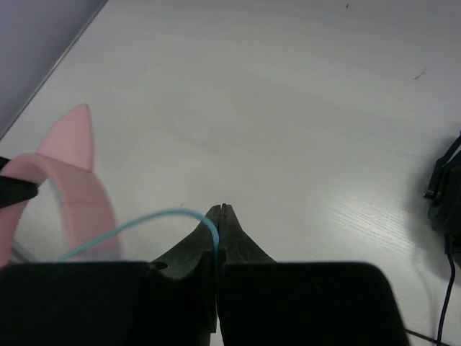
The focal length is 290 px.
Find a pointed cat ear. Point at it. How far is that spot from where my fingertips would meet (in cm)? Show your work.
Where the fingertips would meet: at (221, 212), depth: about 14.9 cm
Pointed cat ear: at (68, 143), depth: about 18.5 cm
Forward = object depth - fingertip depth = 18.5 - 14.9 = 3.6 cm
Right of the fingertips: about -10.2 cm
Down from the fingertips: about -4.0 cm
Straight-line distance = sqrt(forward^2 + right^2 + down^2) = sqrt(3.6^2 + (-10.2)^2 + (-4.0)^2) = 11.5 cm
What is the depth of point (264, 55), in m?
0.47
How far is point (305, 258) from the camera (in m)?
0.35
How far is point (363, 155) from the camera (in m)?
0.38
